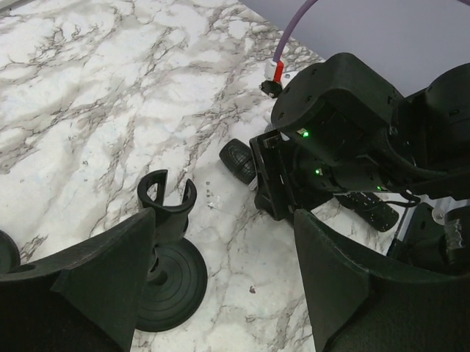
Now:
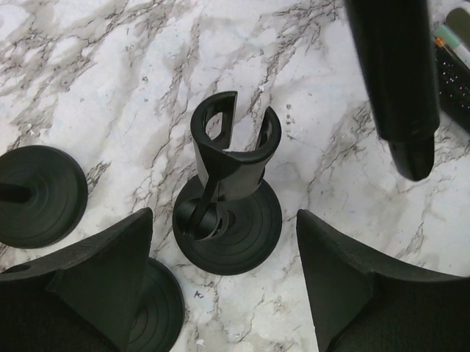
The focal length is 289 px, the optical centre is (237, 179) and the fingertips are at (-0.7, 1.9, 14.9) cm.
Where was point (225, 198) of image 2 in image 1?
[159, 244]
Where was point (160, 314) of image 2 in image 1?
out of view
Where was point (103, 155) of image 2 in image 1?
[40, 230]
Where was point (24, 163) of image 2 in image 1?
out of view
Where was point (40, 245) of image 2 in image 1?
out of view
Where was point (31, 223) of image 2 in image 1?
out of view
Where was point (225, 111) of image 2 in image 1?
[160, 182]
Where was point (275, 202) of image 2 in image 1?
[201, 260]
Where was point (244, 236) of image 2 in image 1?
[175, 291]
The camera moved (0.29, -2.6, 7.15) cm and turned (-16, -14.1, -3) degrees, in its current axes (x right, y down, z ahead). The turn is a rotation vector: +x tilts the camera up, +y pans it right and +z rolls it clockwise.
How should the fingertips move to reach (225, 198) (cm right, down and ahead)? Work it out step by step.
Match in image 1: (159, 244)
Lens distortion: small
Corrected for the turn = (159, 244) rotated by (16, 14.1, 3) degrees = (232, 159)
Shift in y = 159 - 198 = -39 px
Pixels from centre = 159 - 179 = -20 px
Depth = (focal length * move down - pixels from centre * move ahead) / shift = (289 * (-2.6) - (-20) * 7.15) / (-39) = (-751.4 - (-143)) / (-39) = -608.4 / (-39) = 15.6 cm
Right of the camera = (x - centre x) * depth / focal length = (225 - 237) * 15.6 / 289 = -0.6 cm
Down from the camera = (y - centre y) * depth / focal length = (198 - 179) * 15.6 / 289 = 1.0 cm
Offset = (right, down, depth) - fingertips = (-0.6, 1.0, 15.6) - (-0.7, 1.9, 14.9) = (0.1, -0.9, 0.7) cm
Is that point where the fingertips would close? maybe
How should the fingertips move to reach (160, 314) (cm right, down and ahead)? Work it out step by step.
Match in image 1: out of view, so can't triangulate
Depth by eye: about 27.7 cm
Right of the camera: about -7.5 cm
Down from the camera: about 13.1 cm
Offset = (right, down, depth) - fingertips = (-7.5, 13.1, 27.7) - (-0.7, 1.9, 14.9) = (-6.8, 11.2, 12.8) cm
Is that point where the fingertips would close? no
